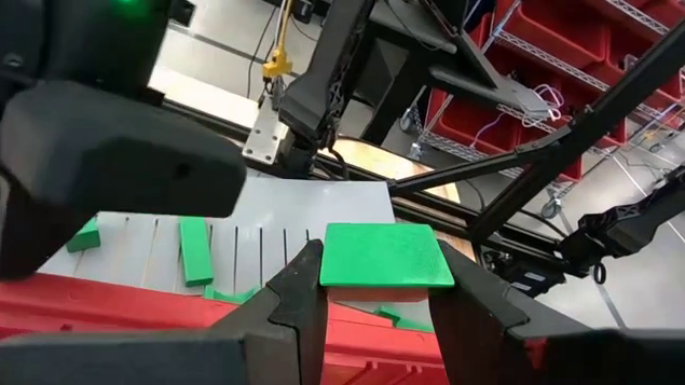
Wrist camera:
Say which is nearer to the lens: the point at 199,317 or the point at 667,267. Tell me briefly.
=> The point at 199,317, I think.
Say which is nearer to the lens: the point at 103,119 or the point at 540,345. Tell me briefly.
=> The point at 540,345, I think.
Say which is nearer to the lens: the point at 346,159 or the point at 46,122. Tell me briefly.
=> The point at 46,122, I think.
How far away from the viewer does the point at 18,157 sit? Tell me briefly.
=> About 9.0 cm from the camera.
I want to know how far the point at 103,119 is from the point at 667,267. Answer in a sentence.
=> I get 383.2 cm.
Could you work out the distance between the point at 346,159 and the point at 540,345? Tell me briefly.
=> ~63.5 cm
